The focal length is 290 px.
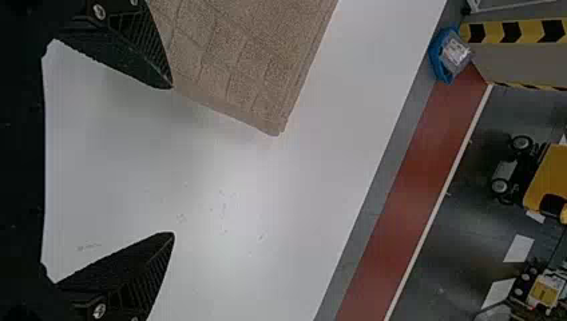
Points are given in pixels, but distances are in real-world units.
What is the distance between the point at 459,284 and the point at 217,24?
459.3cm

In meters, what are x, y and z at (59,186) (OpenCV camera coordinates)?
(-0.156, 0.019, 0.196)

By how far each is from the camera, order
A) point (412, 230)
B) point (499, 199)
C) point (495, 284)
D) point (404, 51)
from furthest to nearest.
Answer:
point (495, 284) > point (499, 199) > point (412, 230) > point (404, 51)

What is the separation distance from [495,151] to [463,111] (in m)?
1.19

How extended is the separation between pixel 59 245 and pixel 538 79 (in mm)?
2797

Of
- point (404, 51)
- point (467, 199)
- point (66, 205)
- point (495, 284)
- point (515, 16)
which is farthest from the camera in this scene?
point (495, 284)

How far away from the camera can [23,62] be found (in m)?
0.09

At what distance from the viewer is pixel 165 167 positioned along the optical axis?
0.23m

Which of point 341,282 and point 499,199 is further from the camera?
point 499,199

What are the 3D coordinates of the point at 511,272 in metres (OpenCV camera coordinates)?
(4.487, 2.266, 5.768)

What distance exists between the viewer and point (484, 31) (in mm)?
1842

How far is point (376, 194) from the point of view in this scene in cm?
197.0

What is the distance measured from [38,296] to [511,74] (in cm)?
277.8

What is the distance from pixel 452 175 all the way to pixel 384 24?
2.70m

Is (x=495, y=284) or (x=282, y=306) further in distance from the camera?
(x=495, y=284)

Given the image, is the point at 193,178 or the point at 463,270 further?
the point at 463,270

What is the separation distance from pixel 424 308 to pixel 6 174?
3887 millimetres

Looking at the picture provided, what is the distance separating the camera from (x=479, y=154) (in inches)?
114.43

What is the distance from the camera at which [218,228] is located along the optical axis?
0.28 metres

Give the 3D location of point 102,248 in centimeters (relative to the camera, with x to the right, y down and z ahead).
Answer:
(-14.5, 7.0, 22.5)

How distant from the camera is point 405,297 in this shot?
2814 millimetres

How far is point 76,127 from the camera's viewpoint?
7.56 inches

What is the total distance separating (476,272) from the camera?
163.27 inches
